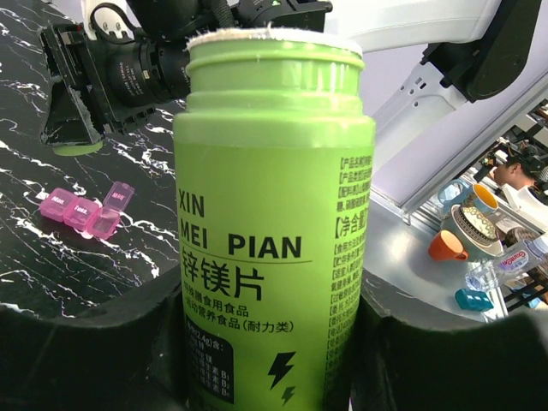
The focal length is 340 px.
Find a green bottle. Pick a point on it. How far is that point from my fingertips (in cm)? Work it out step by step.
Where the fingertips would meet: at (270, 252), depth ≈ 14.9 cm
Green bottle: at (275, 137), depth ≈ 6.1 cm
Ahead = object depth − fingertip depth = 6.1 − 14.9 = -8.8 cm
Right of the fingertips ≈ 0.2 cm
Down from the fingertips ≈ -3.2 cm
Total distance = √(ahead² + right² + down²) = √((-8.8)² + 0.2² + (-3.2)²) = 9.4 cm
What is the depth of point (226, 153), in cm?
6.4
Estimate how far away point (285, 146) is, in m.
0.062
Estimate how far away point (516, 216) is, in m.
1.180
